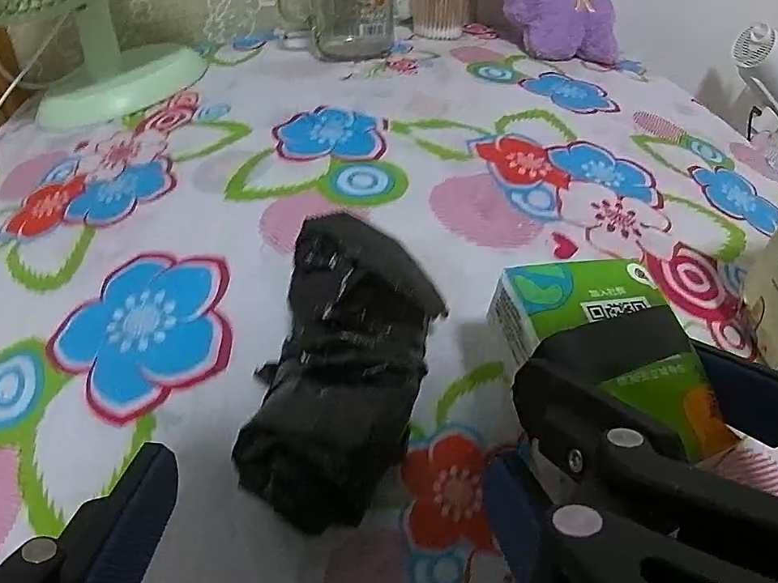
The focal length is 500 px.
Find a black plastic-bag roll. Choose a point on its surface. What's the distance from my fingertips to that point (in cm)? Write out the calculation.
Where the fingertips would meet: pixel (325, 450), depth ≈ 13.1 cm
Black plastic-bag roll: pixel (328, 427), depth ≈ 12.7 cm
Forward = object depth − fingertip depth = 12.7 − 13.1 = -0.4 cm
Right of the fingertips ≈ 0.1 cm
Down from the fingertips ≈ -0.7 cm
Distance = √(forward² + right² + down²) = √((-0.4)² + 0.1² + (-0.7)²) = 0.8 cm
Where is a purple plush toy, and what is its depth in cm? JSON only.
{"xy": [562, 11], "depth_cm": 38.2}
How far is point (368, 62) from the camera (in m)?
0.407
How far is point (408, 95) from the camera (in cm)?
34.3
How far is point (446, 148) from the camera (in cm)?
28.4
